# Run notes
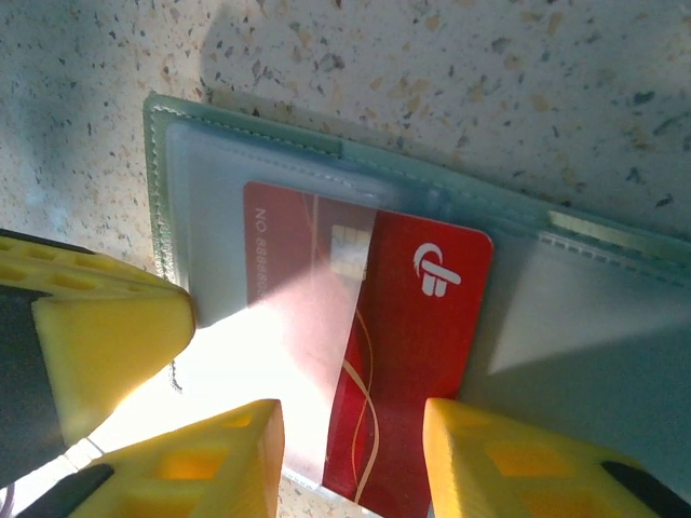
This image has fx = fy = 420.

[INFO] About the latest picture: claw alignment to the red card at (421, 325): Right 1 cm, up 2 cm.
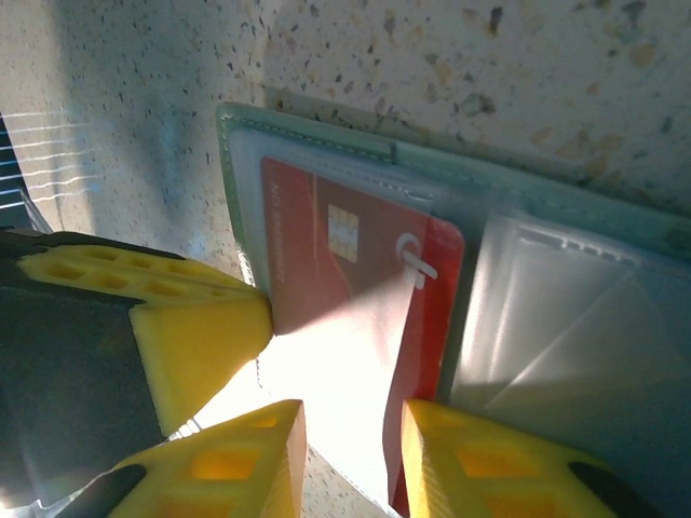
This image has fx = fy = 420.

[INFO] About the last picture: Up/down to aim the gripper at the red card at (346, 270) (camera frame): Up.
